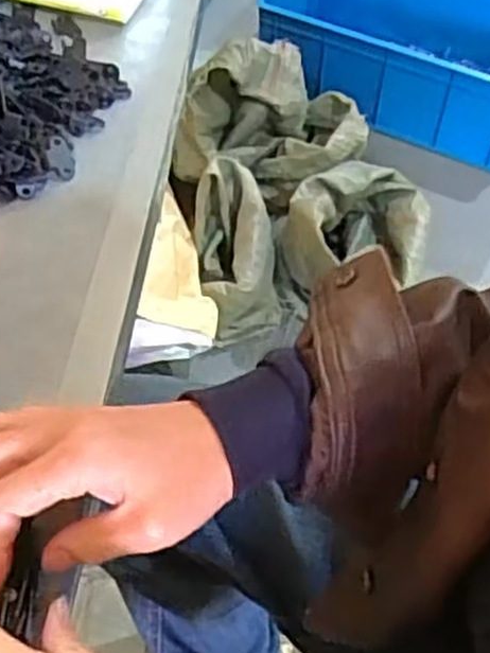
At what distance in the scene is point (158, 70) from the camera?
561mm

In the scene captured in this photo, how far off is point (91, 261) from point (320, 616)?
0.792 feet

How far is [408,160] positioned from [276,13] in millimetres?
397

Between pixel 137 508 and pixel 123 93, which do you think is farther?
pixel 123 93

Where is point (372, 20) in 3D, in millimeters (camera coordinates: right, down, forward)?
(267, -650, 1723)

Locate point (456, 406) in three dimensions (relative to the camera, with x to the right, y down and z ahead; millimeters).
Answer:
(84, 31, 336)

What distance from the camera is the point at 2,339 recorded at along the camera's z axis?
433 mm

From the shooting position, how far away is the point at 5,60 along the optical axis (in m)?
0.543

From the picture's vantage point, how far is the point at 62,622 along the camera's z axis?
0.332 metres

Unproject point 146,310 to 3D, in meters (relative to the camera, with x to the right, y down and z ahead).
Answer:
(-0.151, -0.027, 1.241)

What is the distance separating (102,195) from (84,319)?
0.086 metres

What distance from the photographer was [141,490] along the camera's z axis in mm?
327

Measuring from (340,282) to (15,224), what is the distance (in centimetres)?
19.7

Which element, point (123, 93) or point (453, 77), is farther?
point (453, 77)

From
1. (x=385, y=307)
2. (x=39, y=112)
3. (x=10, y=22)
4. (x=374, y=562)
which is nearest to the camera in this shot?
(x=385, y=307)

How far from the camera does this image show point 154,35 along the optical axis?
23.18 inches

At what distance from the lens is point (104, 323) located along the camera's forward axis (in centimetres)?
43.9

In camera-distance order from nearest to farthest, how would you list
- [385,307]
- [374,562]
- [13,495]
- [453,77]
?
[13,495] < [385,307] < [374,562] < [453,77]

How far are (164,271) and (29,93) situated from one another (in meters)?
0.811

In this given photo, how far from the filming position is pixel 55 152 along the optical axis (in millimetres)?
499

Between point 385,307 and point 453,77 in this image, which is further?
point 453,77

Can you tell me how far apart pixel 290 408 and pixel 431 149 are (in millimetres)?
1417

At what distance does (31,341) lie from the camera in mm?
432
